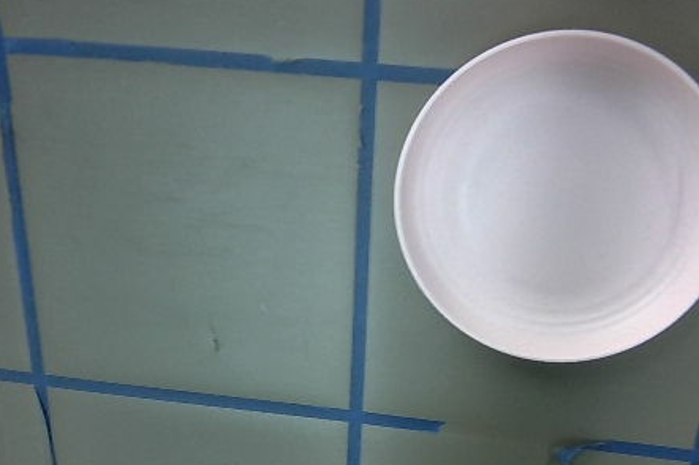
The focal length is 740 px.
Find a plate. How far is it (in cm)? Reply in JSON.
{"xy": [566, 187], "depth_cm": 45.0}
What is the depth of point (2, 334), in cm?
53.8
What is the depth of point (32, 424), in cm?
56.2
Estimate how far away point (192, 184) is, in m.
0.483
